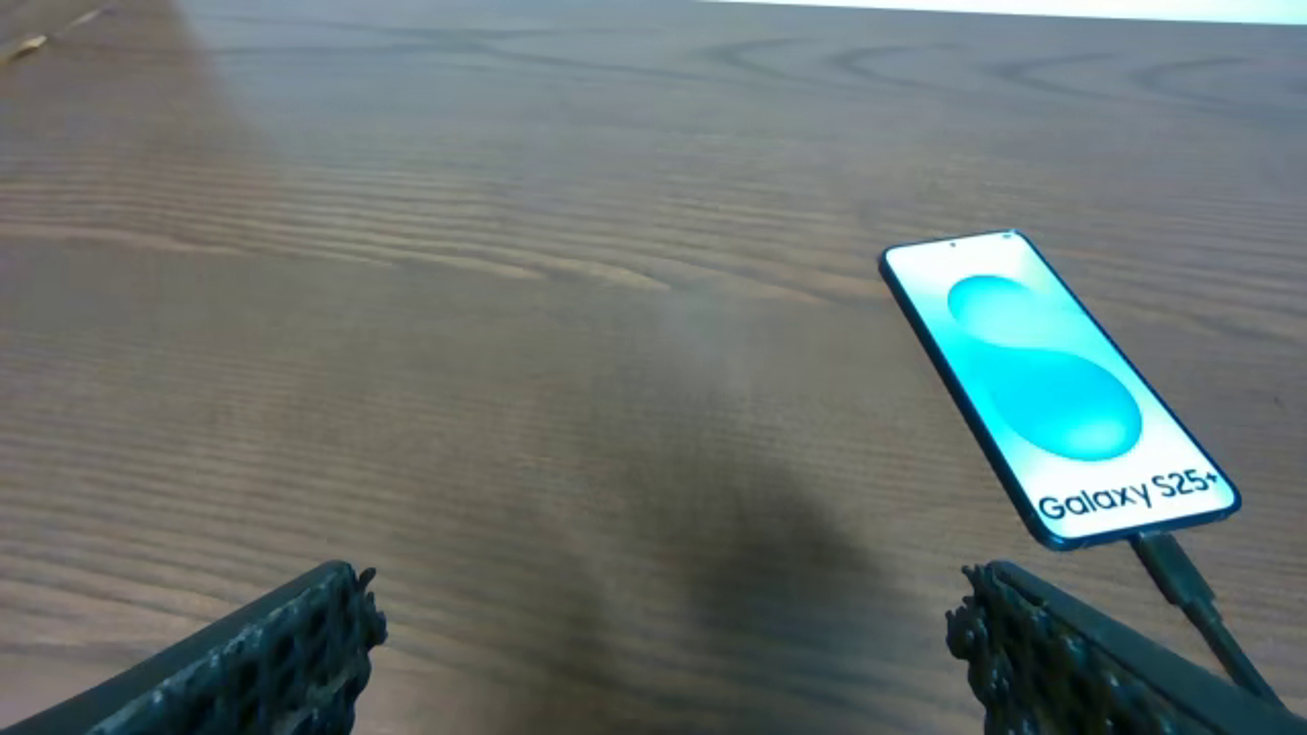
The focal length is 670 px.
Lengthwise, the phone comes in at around 155 mm.
